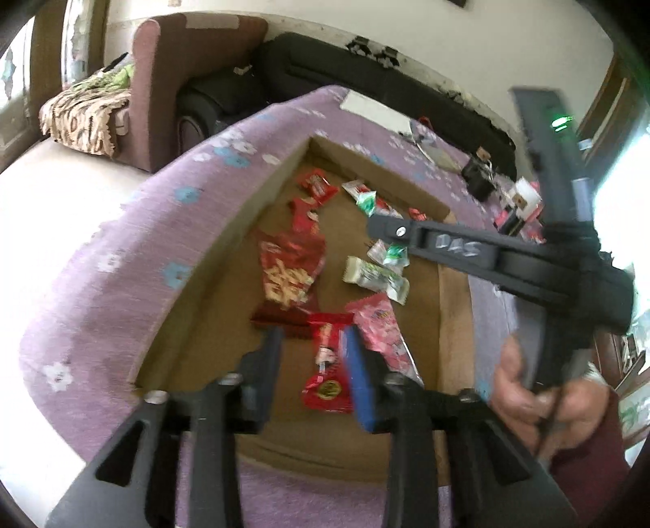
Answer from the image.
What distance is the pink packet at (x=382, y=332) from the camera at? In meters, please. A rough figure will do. 0.17 m, roughly.
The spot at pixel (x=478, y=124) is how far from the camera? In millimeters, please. Estimated at 1155 mm.
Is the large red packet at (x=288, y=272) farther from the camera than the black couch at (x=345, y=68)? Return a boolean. false
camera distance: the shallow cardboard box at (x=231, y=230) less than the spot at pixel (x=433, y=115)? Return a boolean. true
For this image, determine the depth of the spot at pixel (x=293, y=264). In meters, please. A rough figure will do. 0.17 m.
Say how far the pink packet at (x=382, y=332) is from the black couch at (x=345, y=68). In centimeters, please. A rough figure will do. Approximately 157 cm.
